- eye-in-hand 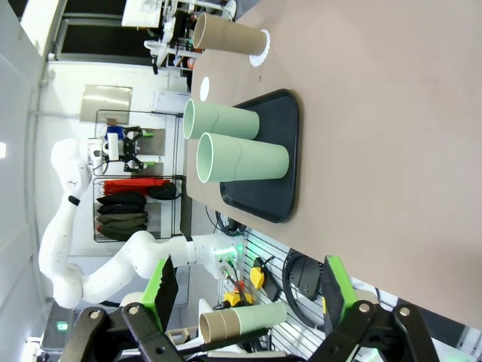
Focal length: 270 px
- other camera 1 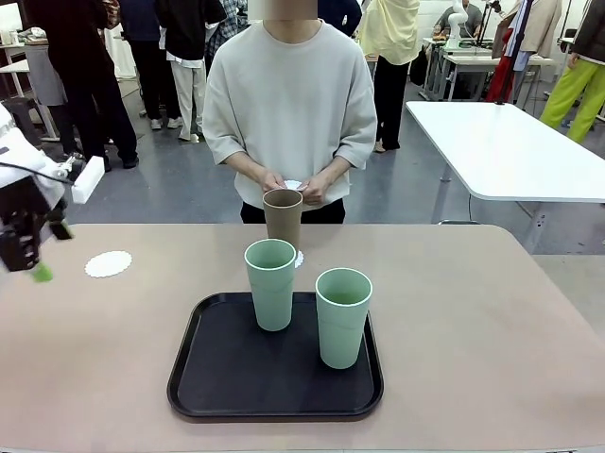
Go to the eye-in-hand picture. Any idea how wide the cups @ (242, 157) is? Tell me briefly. The estimated width of the cups @ (242, 157) is 2.9 inches.
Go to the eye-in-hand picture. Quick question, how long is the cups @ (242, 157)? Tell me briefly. The maximum extent of the cups @ (242, 157) is roughly 6.9 inches.
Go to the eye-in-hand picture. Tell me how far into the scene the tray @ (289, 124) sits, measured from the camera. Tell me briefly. From where the picture was taken, the tray @ (289, 124) is about 20.0 inches away.
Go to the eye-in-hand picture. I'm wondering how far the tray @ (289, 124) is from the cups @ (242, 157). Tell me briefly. The tray @ (289, 124) lies at a distance from the cups @ (242, 157) of about 4.9 inches.
